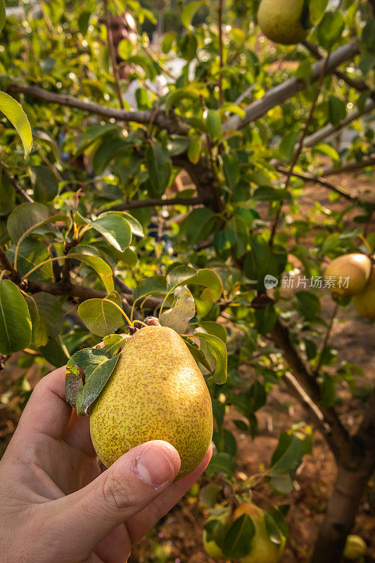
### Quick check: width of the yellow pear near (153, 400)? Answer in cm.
around 6.6 centimetres

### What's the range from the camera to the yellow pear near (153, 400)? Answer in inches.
around 13.0 inches

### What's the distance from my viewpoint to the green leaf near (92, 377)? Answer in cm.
around 33.5 centimetres

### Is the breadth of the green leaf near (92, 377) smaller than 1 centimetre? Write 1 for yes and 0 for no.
0

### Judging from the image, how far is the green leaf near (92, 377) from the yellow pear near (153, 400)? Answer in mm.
around 39 millimetres

